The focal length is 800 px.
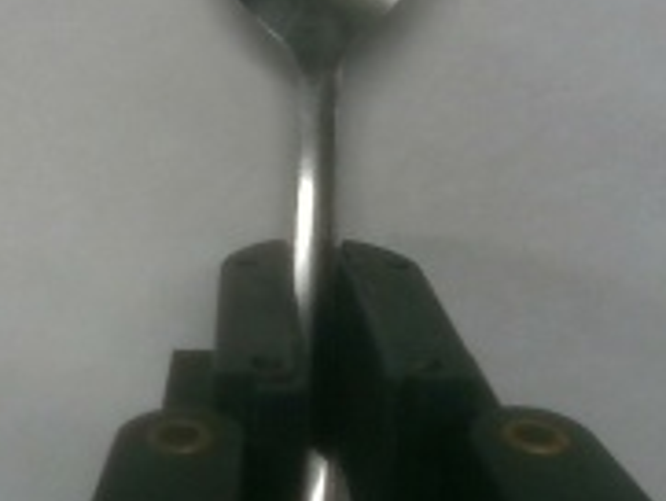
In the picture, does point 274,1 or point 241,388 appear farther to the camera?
point 274,1

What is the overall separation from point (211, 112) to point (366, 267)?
0.138ft

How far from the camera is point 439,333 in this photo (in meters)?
0.077

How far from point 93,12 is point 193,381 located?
67mm

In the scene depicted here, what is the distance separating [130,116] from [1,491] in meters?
0.057

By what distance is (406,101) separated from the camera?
0.119m

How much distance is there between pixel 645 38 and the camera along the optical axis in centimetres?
12.2

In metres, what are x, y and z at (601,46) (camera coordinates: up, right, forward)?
(0.030, 0.039, 0.122)

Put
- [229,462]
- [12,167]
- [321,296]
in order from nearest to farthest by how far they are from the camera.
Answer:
[229,462], [321,296], [12,167]

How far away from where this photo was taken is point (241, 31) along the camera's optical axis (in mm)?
120

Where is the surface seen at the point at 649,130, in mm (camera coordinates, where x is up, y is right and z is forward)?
(17, 45, 120)

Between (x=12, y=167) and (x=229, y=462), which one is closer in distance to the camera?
(x=229, y=462)

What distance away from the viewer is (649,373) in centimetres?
11.5

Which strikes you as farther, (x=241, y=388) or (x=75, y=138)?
(x=75, y=138)

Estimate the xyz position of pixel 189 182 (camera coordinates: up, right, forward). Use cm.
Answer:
(1.0, -2.1, 11.6)

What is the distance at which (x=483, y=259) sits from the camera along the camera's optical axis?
0.382 feet

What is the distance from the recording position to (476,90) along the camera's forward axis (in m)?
0.120

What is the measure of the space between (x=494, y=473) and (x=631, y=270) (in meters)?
0.062

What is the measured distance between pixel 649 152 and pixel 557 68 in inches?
0.70

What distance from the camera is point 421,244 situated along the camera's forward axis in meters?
0.116

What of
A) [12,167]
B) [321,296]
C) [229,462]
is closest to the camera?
[229,462]

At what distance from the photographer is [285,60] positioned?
0.119 m

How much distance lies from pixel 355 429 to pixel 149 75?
6.5 cm
